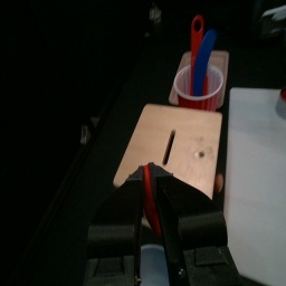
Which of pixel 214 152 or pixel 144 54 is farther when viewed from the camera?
pixel 144 54

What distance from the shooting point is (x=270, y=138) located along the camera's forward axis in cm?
35.9

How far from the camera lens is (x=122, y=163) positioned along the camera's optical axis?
12.52 inches

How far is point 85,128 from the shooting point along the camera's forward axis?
1.656ft

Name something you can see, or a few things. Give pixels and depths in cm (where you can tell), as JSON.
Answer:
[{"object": "red knife", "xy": [196, 33]}, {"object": "blue knife", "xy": [204, 56], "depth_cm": 38.1}]

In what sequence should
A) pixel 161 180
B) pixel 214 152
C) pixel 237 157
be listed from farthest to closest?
pixel 237 157 → pixel 214 152 → pixel 161 180

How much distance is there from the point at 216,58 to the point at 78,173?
1.561 ft

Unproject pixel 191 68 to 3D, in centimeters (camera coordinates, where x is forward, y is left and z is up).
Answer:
(41.0, -11.2, 13.5)

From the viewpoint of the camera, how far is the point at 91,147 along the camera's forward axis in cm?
50.1

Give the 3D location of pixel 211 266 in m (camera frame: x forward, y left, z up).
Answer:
(0.066, -0.026, -0.035)

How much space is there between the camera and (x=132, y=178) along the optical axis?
0.380 feet

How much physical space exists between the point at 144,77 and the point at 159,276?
0.472 m

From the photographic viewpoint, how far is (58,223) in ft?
1.316

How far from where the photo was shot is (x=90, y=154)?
0.489 m

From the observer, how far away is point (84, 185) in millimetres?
445

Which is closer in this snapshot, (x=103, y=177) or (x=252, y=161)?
(x=252, y=161)

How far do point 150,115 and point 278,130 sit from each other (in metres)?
0.273

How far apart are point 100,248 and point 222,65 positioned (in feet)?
1.787
